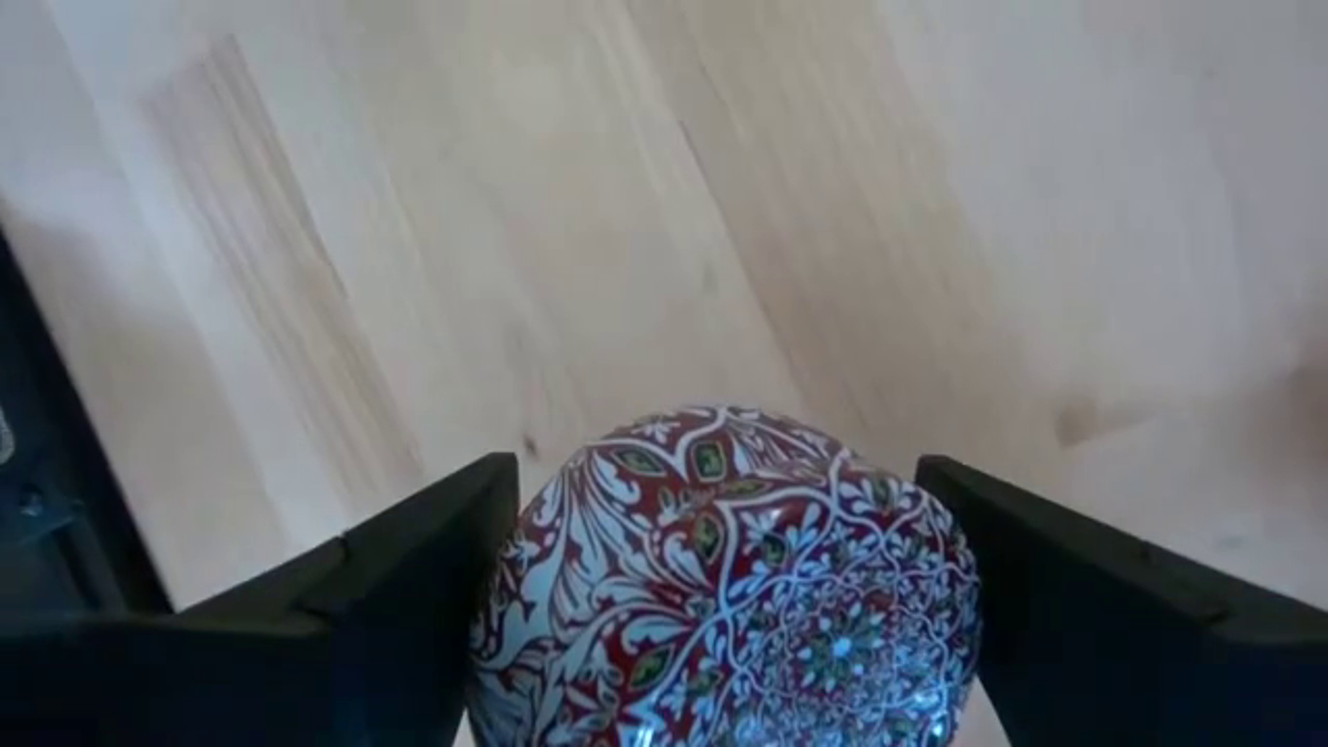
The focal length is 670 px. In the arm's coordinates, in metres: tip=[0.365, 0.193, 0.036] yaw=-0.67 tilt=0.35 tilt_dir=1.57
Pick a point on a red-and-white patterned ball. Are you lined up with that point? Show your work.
Red-and-white patterned ball: pixel (725, 592)
Where the gripper would land: (727, 486)
Offset right in the picture ≈ 0.004 m
Offset up in the picture ≈ 0.000 m
Picture right, in the arm's axes = (cos(yaw), sin(yaw)) = (cos(-0.67), sin(-0.67)) = (0.784, -0.621)
Picture up, in the arm's axes = (-sin(yaw), cos(yaw)) = (0.621, 0.784)
Move = offset right × picture right + offset up × picture up = 0.004 × (0.784, -0.621) + 0.000 × (0.621, 0.784) = (0.003, -0.002) m
New position = tip + move = (0.365, 0.193) + (0.003, -0.002) = (0.368, 0.191) m
Distance to move = √(0.003² + (-0.002)²) = 0.004 m
Lined up (within 0.02 m)? 0.004 < 0.02, so yes
